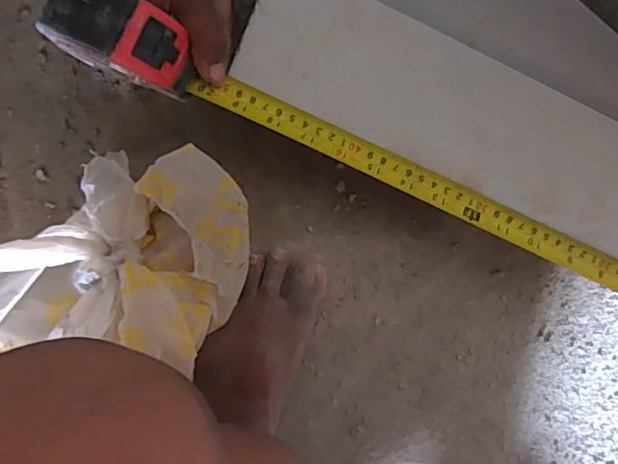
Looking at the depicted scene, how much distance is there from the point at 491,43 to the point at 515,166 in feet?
0.308

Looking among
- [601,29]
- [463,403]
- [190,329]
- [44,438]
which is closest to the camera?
[44,438]

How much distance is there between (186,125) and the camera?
422mm

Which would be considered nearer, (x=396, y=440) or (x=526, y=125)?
(x=526, y=125)

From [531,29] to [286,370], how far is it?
0.335m

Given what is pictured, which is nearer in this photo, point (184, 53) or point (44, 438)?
point (44, 438)

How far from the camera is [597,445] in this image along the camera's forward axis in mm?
431

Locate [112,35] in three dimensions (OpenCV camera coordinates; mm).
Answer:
(-104, -108, 279)

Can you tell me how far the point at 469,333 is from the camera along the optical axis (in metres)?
0.424

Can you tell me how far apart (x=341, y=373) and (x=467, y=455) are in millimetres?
143

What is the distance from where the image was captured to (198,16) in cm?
30.4

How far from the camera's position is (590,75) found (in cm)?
31.7

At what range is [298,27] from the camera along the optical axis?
32.1 cm

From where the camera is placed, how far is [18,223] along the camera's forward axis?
0.480 m

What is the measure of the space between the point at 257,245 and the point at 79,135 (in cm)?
17.4

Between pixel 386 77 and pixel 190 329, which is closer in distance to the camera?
pixel 386 77

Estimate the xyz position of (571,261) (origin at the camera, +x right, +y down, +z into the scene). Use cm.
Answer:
(18.8, 2.2, 32.0)

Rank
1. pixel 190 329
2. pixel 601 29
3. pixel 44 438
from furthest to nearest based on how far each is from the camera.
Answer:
pixel 190 329
pixel 601 29
pixel 44 438

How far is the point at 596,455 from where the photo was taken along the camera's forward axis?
43.5 centimetres

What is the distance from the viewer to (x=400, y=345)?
44.0 cm

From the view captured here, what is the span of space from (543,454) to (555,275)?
17.6 cm

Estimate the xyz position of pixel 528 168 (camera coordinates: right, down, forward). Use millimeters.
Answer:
(157, -45, 318)

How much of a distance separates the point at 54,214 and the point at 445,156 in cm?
34.0
